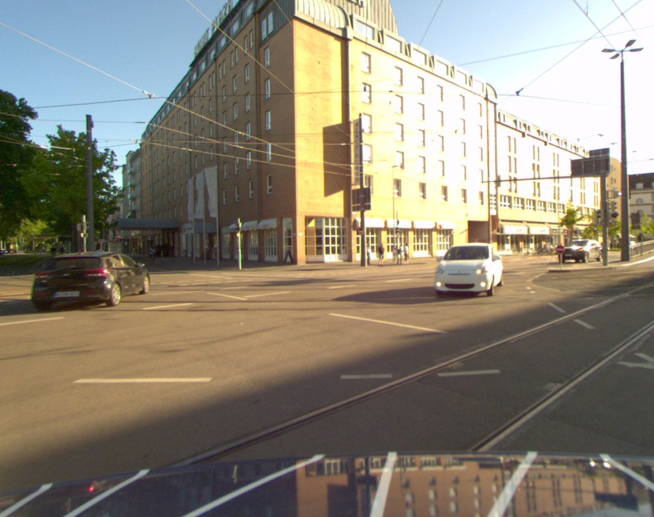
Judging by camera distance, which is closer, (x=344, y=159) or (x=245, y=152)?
(x=344, y=159)

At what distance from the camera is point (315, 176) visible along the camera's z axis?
1321 inches

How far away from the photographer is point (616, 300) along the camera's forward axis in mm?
8264

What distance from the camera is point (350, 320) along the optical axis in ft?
29.3

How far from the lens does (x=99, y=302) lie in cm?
1133

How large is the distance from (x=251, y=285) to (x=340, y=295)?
513 centimetres

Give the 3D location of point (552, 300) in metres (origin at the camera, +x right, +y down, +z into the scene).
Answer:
(5.16, 0.94, 8.73)

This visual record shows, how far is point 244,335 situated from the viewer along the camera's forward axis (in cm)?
797

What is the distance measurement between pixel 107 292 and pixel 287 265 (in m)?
21.4

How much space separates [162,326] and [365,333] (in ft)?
14.1

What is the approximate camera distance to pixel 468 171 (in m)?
46.7

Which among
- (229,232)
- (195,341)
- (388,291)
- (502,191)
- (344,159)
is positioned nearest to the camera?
(195,341)

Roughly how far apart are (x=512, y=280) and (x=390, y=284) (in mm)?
4811

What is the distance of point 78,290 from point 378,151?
30.6m

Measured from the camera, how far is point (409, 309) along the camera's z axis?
10.0 m

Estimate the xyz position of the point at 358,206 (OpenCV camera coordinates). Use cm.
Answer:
(266, -414, 3251)

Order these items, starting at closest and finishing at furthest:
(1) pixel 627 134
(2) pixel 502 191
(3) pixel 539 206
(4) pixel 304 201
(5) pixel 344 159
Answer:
(1) pixel 627 134 < (4) pixel 304 201 < (5) pixel 344 159 < (2) pixel 502 191 < (3) pixel 539 206

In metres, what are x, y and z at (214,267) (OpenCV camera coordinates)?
(-8.26, 0.67, 33.59)

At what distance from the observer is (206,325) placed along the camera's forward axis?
916 centimetres

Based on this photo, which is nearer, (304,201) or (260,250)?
(304,201)

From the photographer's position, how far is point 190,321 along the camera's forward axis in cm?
964

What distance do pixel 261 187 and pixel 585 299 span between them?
3278 centimetres

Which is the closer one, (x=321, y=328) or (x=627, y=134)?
(x=321, y=328)
